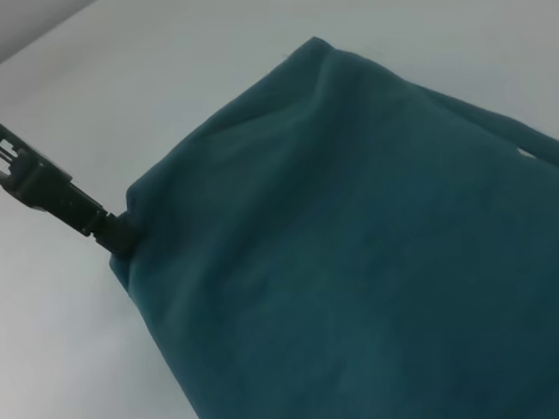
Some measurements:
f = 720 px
The depth at pixel (409, 137) is 44.6 centimeters.
The distance from the camera to pixel (105, 47) is 66.3 centimeters.
From the viewpoint of this photo, pixel (256, 325) is 38.5 centimeters away.
Comparing pixel (198, 371) with pixel (477, 127), the nearer to the camera is pixel (198, 371).
Straight-line distance, pixel (198, 371) to pixel (256, 325): 3.9 centimeters.
